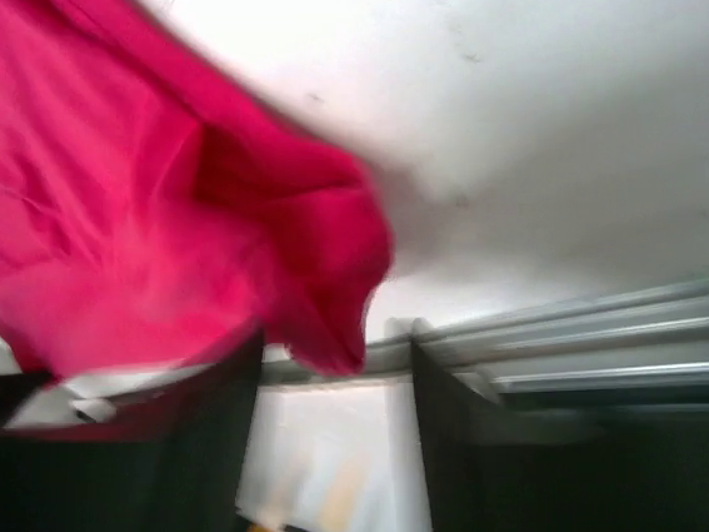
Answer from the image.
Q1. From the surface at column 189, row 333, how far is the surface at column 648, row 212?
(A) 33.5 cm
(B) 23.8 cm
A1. B

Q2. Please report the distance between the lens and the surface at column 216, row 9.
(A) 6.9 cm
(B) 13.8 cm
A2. B

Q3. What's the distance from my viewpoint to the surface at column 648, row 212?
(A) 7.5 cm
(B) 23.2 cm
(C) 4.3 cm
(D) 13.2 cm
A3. D

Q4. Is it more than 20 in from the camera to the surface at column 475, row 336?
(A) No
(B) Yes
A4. A

